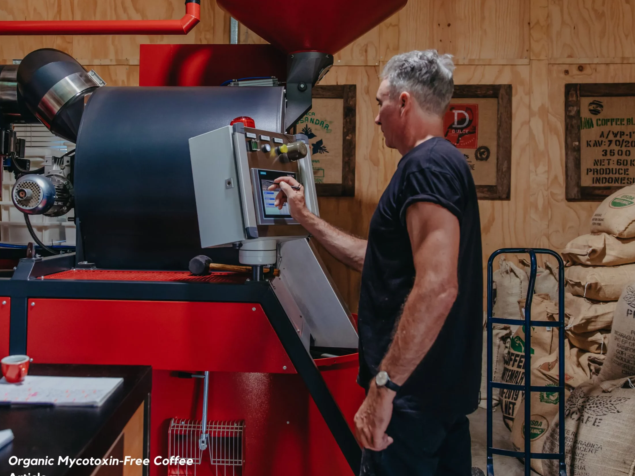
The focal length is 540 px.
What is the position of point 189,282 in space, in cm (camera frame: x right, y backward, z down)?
(-38, -160, 13)

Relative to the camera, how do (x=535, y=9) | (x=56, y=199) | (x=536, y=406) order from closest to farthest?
(x=56, y=199), (x=536, y=406), (x=535, y=9)

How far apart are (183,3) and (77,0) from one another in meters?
0.67

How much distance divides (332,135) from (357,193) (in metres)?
0.38

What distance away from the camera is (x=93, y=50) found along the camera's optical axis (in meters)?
3.38

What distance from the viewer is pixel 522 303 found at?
2.74 m

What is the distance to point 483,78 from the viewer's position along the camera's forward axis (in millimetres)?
3187

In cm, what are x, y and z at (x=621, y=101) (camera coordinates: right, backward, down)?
(177, -311, -79)

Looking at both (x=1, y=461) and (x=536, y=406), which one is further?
(x=536, y=406)

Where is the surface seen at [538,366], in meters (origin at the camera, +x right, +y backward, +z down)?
(1.03, -2.51, 0.60)

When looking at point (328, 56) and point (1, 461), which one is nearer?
point (1, 461)

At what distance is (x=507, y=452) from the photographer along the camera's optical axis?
6.59ft

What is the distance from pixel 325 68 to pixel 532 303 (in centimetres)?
166

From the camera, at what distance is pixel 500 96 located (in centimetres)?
317

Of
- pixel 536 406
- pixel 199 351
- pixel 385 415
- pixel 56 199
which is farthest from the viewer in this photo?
pixel 536 406

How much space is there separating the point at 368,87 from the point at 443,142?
207 cm

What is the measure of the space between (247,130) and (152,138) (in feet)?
1.50

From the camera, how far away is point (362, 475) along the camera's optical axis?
4.24 ft

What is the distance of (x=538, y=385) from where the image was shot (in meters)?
2.27

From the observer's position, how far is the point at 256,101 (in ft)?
6.26

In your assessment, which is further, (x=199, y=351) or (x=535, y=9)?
(x=535, y=9)

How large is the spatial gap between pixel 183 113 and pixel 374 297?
997 millimetres

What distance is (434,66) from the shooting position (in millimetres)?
1326
